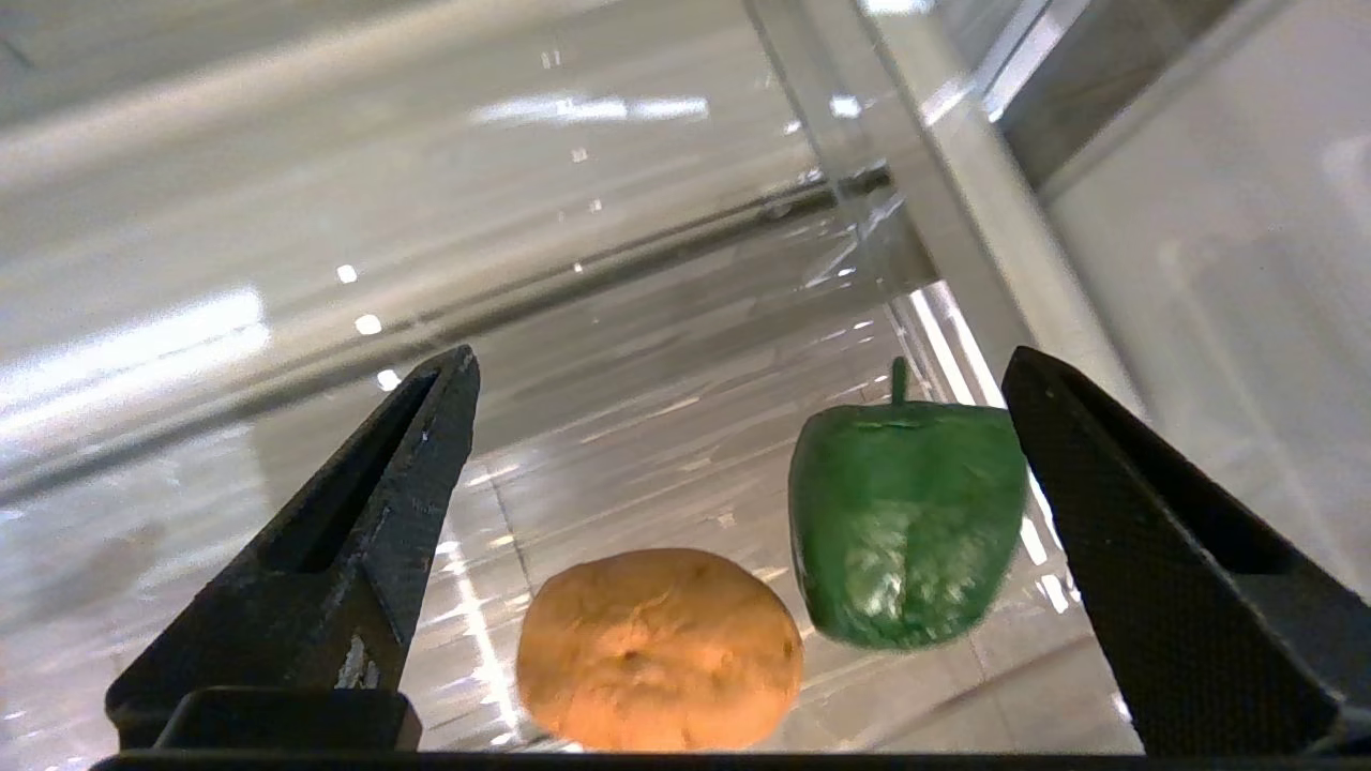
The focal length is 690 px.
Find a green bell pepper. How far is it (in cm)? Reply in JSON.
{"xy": [904, 524], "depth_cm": 20.2}
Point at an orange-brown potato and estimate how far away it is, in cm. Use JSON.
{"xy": [659, 647], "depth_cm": 19.9}
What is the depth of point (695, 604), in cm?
20.3
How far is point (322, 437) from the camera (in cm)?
32.4
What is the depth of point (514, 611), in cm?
31.6
